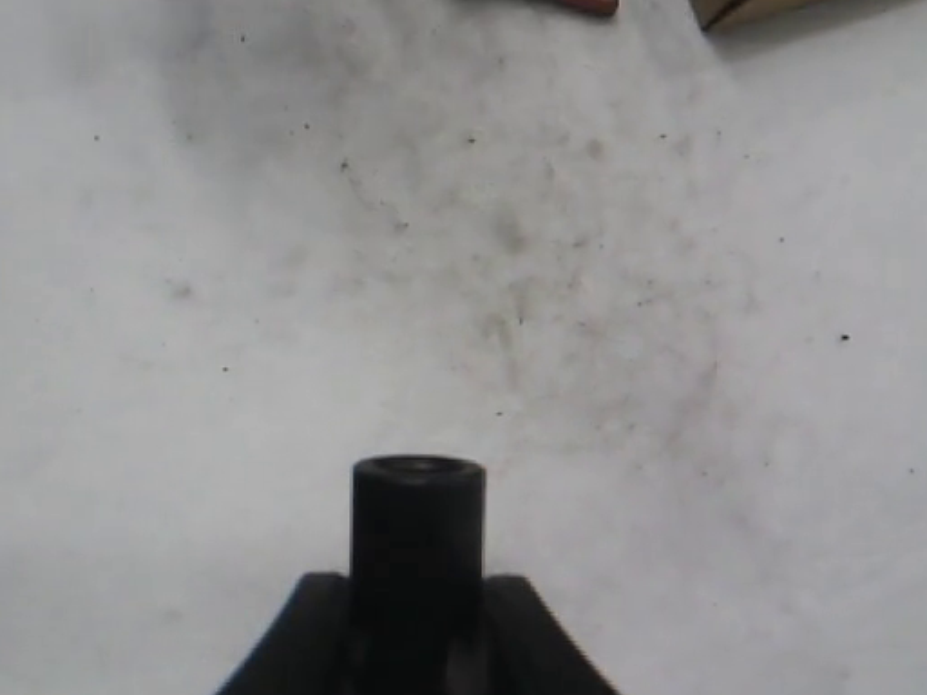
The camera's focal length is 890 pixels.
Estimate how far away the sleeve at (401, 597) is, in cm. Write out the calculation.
Physical span: about 1.7 cm
Opposite edges: (350, 597), (482, 598)
Span in the image = sqrt((482 - 350)^2 + (598 - 597)^2) = 132 px
Distance from the camera = focal length * physical span / span in the image = 890 * 1.7 / 132 = 11.5 cm
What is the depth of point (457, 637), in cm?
11.0
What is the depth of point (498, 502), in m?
0.354
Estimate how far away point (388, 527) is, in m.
0.111
